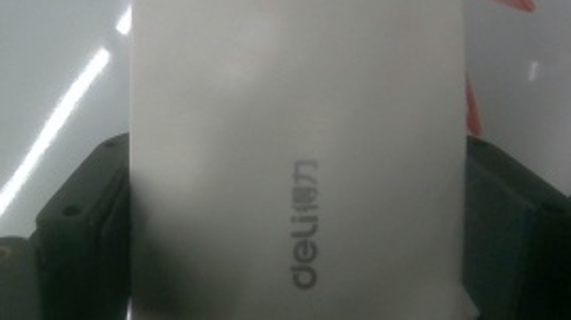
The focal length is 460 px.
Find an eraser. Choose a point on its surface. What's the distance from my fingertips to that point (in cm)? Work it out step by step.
Where the fingertips would meet: at (285, 164), depth: about 11.4 cm
Eraser: at (296, 143), depth: about 8.0 cm
Ahead = object depth - fingertip depth = 8.0 - 11.4 = -3.4 cm
Right of the fingertips: about -0.1 cm
Down from the fingertips: about -0.6 cm
Total distance = sqrt(ahead^2 + right^2 + down^2) = sqrt((-3.4)^2 + (-0.1)^2 + (-0.6)^2) = 3.5 cm
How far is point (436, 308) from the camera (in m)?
0.083
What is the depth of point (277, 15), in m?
0.080
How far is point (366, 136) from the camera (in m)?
0.080
